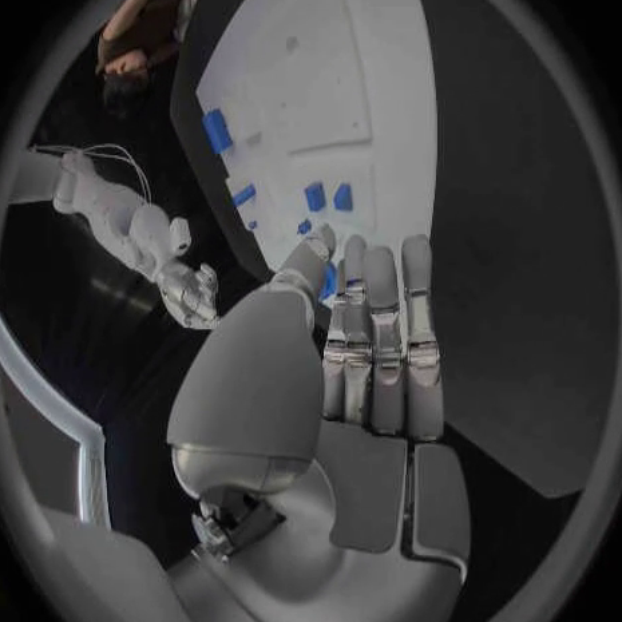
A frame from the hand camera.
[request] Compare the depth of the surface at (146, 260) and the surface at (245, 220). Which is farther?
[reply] surface at (245, 220)
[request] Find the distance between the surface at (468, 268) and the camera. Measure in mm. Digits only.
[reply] 120
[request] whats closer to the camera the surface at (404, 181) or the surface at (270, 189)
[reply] surface at (404, 181)
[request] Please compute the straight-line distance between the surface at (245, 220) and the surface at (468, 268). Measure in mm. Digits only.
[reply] 408
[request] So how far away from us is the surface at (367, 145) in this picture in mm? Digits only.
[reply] 125
